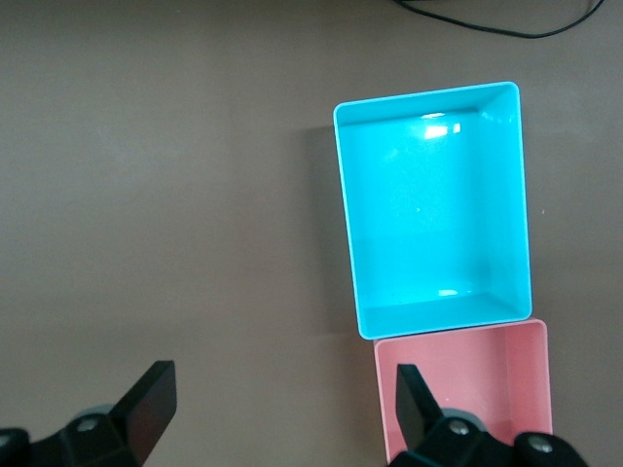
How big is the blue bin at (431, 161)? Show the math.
Actual span ≈ 31.8 cm
Opposite edges: (424, 92), (452, 328)
Span in the image = √((452 - 424)² + (328 - 92)²) = 238 px
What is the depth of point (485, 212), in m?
0.588
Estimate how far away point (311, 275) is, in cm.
60.5
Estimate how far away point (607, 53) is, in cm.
56.0
